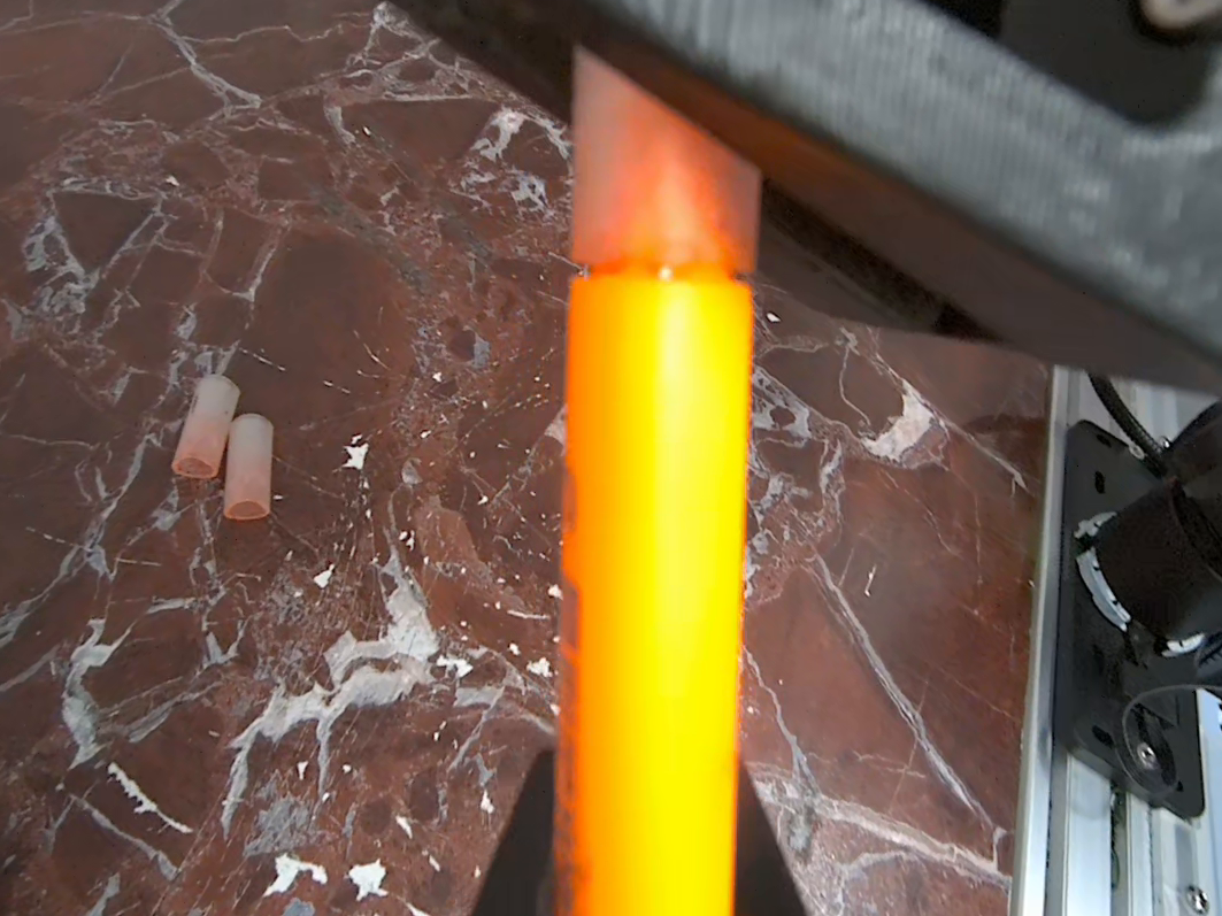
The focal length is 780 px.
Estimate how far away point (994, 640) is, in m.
0.37
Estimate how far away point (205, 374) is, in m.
0.32
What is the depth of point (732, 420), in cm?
5.4
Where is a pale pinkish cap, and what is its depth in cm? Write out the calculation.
Pixel: (198, 458)
Endpoints: (193, 477), (222, 376)
Apparent span = sqrt((222 - 193)^2 + (477 - 376)^2) = 105 px
Real span ≈ 3.9 cm
Distance = focal length * real span / apparent span = 780 * 3.9 / 105 = 29.0 cm
